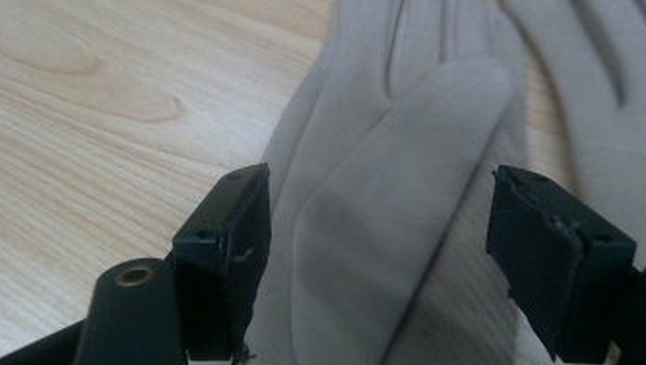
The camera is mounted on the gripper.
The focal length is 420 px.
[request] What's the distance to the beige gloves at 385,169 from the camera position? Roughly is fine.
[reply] 5 in
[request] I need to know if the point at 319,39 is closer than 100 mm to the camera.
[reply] nope
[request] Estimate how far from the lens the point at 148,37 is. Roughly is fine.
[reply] 7 in
